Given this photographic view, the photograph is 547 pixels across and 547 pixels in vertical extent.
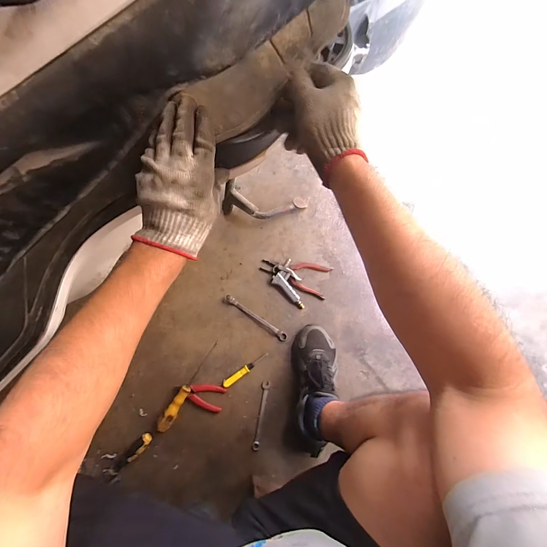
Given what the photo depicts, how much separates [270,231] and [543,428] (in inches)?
26.56

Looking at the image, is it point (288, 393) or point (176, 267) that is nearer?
point (176, 267)

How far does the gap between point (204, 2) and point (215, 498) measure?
890 mm

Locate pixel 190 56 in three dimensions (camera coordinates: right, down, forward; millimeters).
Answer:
(-89, -232, 296)

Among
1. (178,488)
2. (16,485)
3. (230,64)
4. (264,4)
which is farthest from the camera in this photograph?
(178,488)

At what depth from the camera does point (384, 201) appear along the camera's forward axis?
0.260 metres

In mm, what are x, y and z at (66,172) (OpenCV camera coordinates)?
(-265, -129, 354)

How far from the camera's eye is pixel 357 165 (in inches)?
10.52

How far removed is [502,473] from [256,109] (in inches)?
15.30

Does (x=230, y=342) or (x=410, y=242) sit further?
(x=230, y=342)

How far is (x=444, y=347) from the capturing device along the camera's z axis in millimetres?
240

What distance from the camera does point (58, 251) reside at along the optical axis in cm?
40.4

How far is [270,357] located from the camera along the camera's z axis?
726 millimetres

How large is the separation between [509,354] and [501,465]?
0.253 feet

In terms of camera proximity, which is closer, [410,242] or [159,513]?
[410,242]

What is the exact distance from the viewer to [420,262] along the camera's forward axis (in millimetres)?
244

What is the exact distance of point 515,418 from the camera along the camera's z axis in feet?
0.646

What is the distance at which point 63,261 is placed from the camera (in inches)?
16.01

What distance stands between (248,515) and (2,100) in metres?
0.637

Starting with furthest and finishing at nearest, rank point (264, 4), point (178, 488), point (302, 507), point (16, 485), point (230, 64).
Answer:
1. point (178, 488)
2. point (302, 507)
3. point (230, 64)
4. point (264, 4)
5. point (16, 485)

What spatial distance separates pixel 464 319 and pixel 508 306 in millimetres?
877

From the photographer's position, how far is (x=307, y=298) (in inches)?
29.96

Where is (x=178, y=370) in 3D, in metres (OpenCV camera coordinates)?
(-0.247, 0.252, 0.717)
